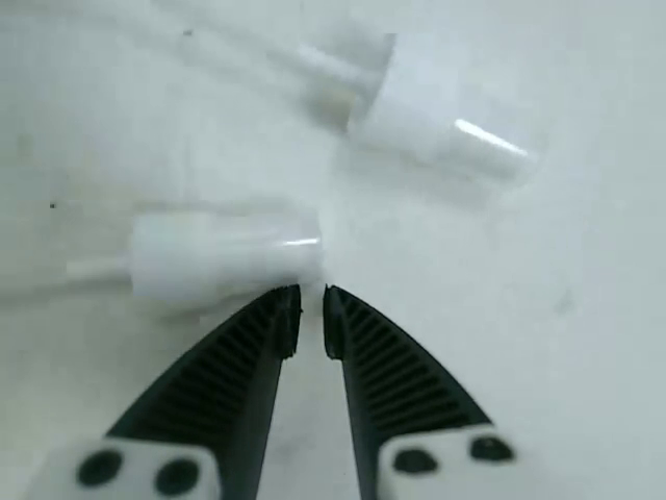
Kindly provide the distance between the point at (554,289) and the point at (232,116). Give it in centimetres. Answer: 10.2
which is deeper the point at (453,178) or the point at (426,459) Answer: point at (453,178)
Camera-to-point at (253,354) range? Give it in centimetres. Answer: 10.4
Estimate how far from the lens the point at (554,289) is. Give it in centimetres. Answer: 13.7
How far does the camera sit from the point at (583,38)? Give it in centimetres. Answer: 11.9
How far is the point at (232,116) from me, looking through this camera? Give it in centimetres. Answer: 11.9
